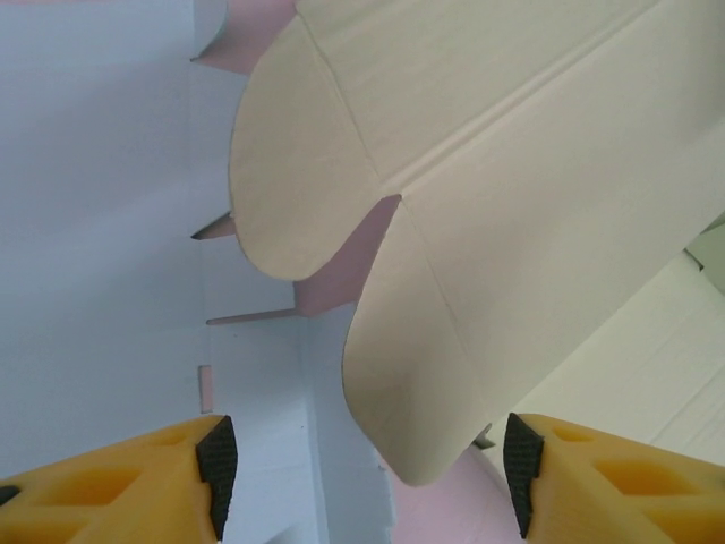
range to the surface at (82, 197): 21 centimetres
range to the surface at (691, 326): 21 centimetres
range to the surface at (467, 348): 12 centimetres
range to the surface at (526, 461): 8 centimetres
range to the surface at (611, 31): 11 centimetres
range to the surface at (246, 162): 7 centimetres
